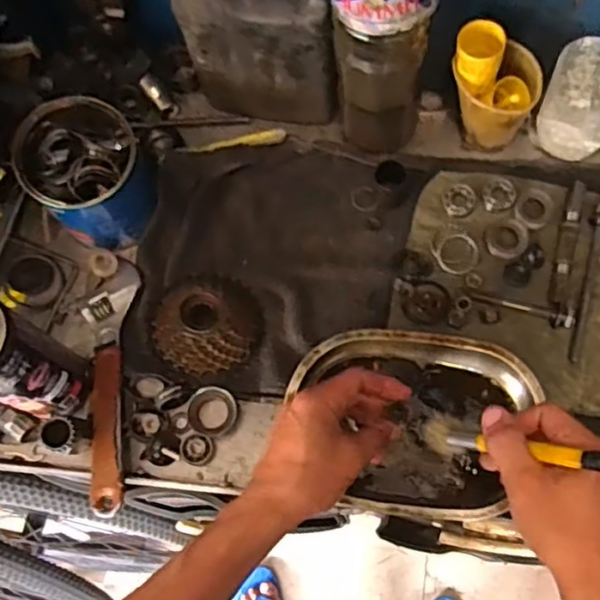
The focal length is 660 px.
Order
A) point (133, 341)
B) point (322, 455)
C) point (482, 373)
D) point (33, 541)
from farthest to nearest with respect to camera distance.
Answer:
point (33, 541) > point (133, 341) > point (482, 373) > point (322, 455)

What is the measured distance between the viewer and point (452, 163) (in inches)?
25.47

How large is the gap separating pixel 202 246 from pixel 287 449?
10.49 inches

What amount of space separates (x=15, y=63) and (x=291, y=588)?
3.448 ft

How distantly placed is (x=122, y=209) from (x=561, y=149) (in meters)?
0.43

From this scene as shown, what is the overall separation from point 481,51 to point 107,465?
0.47 metres

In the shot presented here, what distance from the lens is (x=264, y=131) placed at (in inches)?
26.70

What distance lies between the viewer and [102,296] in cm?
63.4

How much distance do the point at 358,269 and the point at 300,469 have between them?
24.4 cm

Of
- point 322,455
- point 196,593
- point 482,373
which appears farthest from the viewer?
point 482,373

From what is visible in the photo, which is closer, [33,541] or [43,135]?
[43,135]

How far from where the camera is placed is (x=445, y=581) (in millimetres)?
1274

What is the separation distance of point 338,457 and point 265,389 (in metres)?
0.16

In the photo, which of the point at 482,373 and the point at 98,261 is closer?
the point at 482,373

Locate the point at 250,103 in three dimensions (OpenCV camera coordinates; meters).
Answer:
(-0.044, -0.180, 0.665)

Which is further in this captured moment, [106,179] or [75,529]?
[75,529]

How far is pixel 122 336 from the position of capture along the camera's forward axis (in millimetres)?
621

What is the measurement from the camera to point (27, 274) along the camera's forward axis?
0.68m

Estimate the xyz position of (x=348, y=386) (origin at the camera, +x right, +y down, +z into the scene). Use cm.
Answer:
(3.6, 6.5, 48.4)

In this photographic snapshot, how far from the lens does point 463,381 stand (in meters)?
0.57

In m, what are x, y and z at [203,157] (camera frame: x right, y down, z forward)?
(-0.089, -0.130, 0.666)

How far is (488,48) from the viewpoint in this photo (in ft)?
1.90

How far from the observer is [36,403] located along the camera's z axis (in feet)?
1.79
